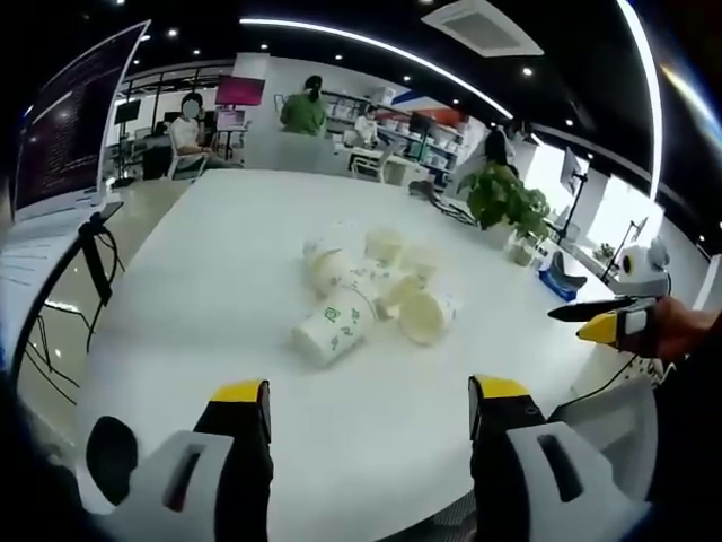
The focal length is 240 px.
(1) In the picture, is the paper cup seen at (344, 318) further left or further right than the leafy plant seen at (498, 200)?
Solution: left
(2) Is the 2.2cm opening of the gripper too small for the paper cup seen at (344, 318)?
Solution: yes
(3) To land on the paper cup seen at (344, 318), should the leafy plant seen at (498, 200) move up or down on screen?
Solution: down
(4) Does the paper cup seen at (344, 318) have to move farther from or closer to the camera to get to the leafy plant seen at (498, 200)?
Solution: farther
